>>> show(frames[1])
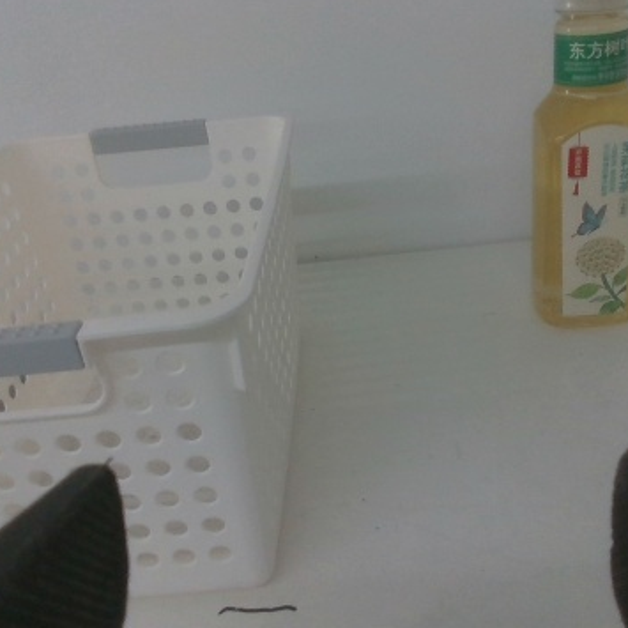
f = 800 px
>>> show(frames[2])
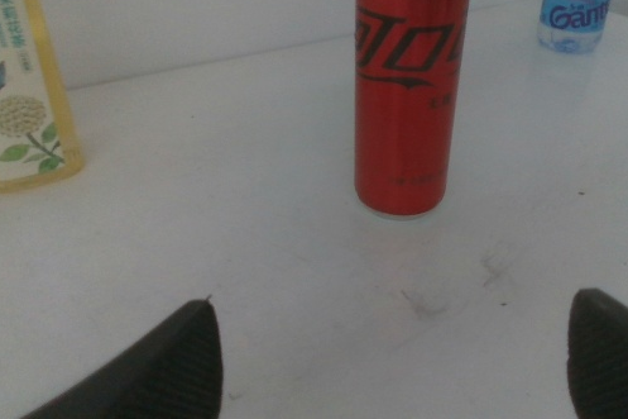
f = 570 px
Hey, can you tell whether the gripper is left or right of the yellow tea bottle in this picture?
Right.
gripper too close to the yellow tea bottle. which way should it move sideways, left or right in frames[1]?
Left.
